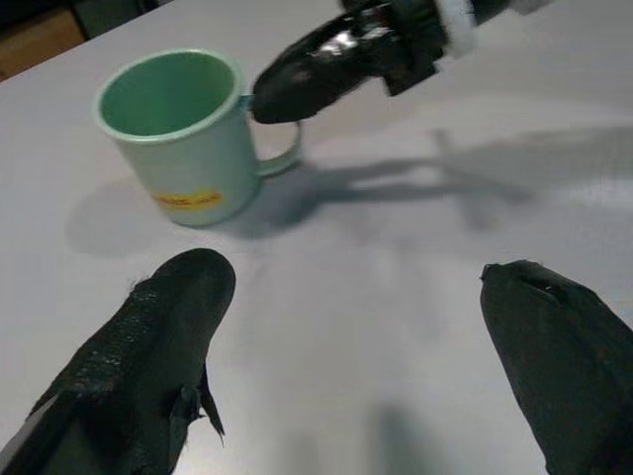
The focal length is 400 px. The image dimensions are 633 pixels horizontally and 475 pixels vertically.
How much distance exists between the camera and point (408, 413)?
0.19 meters

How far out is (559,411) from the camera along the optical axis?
0.238 ft

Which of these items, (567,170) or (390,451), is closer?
(390,451)

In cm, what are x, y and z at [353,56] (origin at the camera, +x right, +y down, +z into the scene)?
(1.6, -8.4, 18.4)

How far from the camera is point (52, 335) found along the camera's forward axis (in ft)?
0.75

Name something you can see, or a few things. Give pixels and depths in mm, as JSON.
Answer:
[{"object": "mug", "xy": [183, 134], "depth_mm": 215}]

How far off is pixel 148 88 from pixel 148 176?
2.46 inches

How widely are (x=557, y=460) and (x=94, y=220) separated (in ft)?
0.97

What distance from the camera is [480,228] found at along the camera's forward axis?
25.1 centimetres

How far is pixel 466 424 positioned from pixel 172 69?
0.859ft

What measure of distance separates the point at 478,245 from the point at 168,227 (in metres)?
0.20

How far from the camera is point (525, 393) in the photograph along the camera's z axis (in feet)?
0.28

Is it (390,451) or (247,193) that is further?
(247,193)

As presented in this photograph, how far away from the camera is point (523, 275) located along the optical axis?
8.6cm

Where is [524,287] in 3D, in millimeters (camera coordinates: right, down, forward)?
(42, 10, 83)

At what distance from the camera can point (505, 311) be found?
0.294 ft

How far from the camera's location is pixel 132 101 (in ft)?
0.83
